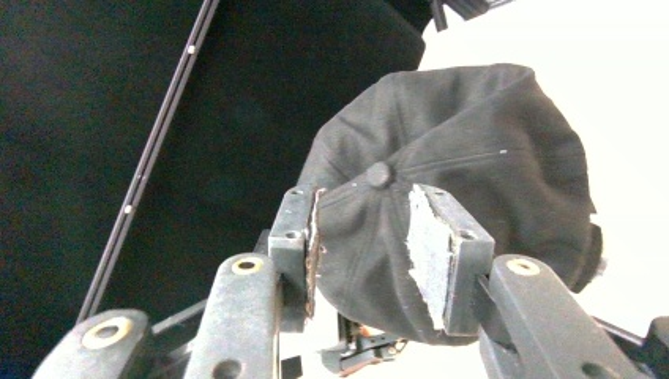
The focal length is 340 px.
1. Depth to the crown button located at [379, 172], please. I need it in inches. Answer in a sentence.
Looking through the camera, the crown button located at [379, 172] is about 9 inches away.
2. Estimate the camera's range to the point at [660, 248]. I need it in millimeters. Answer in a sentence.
Along the camera's viewing axis, the point at [660, 248] is 278 millimeters out.
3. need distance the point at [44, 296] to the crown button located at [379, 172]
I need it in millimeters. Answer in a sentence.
The distance from the point at [44, 296] to the crown button located at [379, 172] is 1217 millimeters.
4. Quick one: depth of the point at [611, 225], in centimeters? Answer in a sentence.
The depth of the point at [611, 225] is 31 centimeters.
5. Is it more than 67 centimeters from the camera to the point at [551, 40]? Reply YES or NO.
NO
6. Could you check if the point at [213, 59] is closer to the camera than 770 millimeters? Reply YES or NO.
NO
